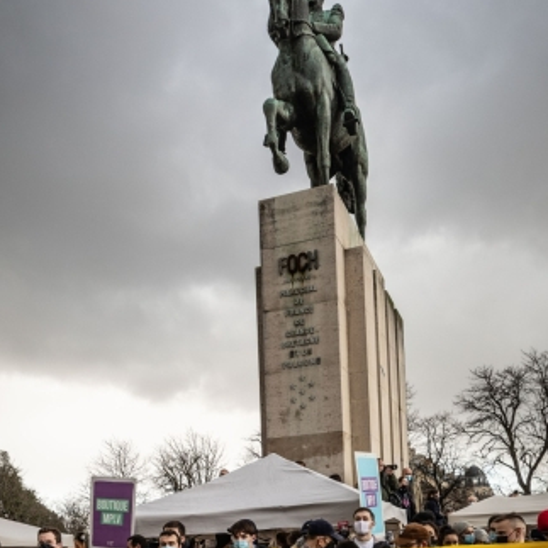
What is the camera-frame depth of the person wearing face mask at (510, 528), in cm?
642.0
